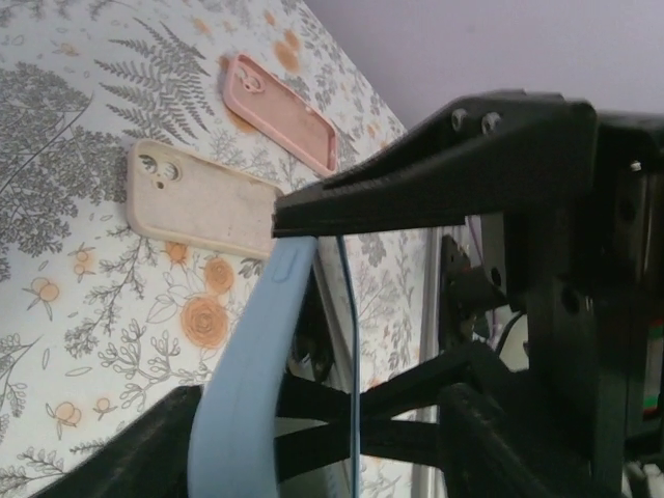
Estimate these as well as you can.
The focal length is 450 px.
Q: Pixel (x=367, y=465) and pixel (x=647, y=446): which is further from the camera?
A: Pixel (x=367, y=465)
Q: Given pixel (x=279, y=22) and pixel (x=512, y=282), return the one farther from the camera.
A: Pixel (x=279, y=22)
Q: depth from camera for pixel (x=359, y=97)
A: 0.653 m
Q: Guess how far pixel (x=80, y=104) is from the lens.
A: 0.302 m
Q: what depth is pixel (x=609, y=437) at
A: 0.130 m
